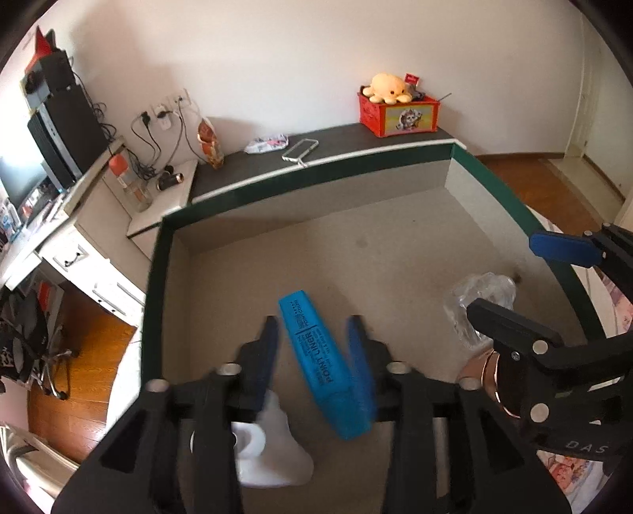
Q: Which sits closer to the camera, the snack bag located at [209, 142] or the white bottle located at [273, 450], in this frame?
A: the white bottle
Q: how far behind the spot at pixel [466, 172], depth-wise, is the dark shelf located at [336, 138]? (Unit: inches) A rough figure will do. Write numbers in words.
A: thirty inches
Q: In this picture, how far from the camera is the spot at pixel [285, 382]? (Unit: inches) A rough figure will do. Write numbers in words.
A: five inches
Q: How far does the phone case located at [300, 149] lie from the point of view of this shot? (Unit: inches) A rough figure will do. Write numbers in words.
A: thirty-six inches
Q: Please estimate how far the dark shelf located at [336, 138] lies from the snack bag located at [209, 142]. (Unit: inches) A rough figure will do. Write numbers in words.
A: twenty-one inches
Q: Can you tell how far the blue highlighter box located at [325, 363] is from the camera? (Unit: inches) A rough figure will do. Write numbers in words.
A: five inches
